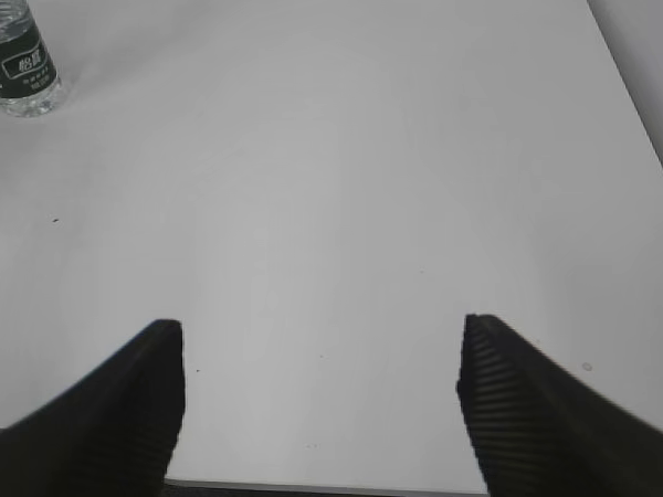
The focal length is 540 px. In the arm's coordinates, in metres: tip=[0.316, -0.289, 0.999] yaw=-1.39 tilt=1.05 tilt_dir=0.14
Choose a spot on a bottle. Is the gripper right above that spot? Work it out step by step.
Bottle: pixel (16, 57)
Spot straight below the gripper: below the picture
Offset right in the picture ≈ -0.231 m
Offset up in the picture ≈ 0.334 m
Picture right, in the arm's axes = (cos(yaw), sin(yaw)) = (cos(-1.39), sin(-1.39)) = (0.180, -0.984)
Picture up, in the arm's axes = (-sin(yaw), cos(yaw)) = (0.984, 0.180)
Move = offset right * picture right + offset up * picture up = -0.231 * (0.180, -0.984) + 0.334 * (0.984, 0.180) = (0.287, 0.287) m
Target = tip + move = (0.316, -0.289) + (0.287, 0.287) = (0.603, -0.002) m
Length of the move = sqrt(0.287^2 + 0.287^2) = 0.406 m
Lined up (within 0.02 m)? 0.406 >= 0.02, so no
